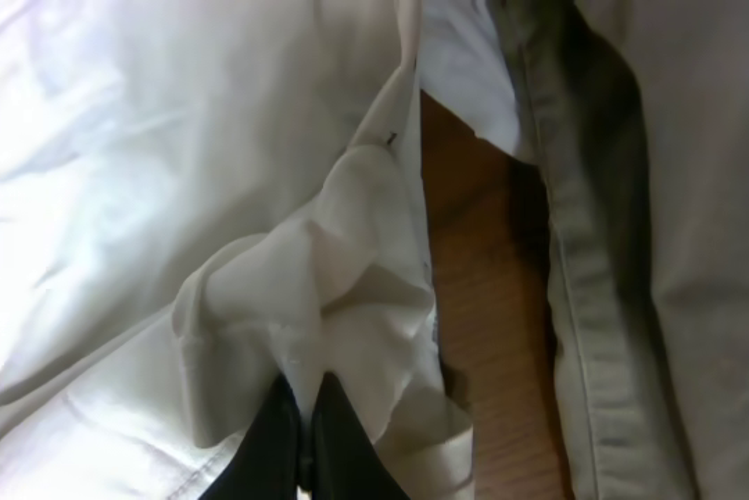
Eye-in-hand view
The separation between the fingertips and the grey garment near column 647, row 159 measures 90 mm.
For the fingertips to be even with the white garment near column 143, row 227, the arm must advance 74 mm.
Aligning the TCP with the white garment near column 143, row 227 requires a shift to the left.
